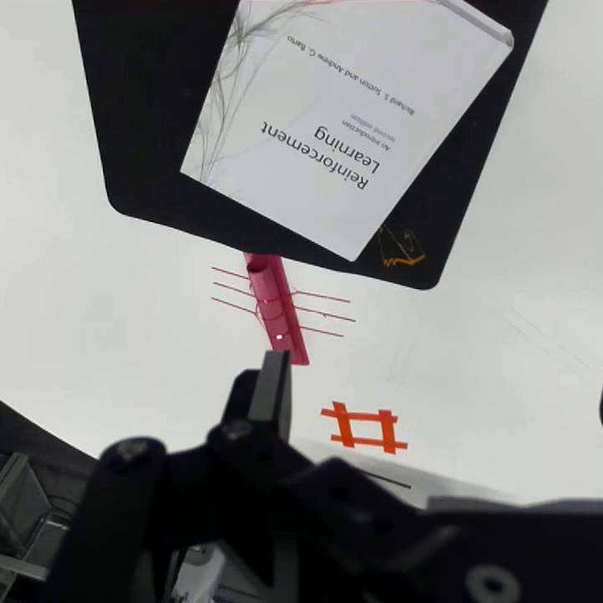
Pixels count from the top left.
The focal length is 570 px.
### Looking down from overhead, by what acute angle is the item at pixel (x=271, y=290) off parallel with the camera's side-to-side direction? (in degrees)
76 deg

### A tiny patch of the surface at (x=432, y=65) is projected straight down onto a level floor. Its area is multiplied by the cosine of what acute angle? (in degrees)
1 deg

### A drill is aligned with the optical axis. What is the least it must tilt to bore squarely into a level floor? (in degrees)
48 deg

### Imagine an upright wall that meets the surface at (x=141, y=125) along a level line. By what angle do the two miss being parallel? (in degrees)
89 deg

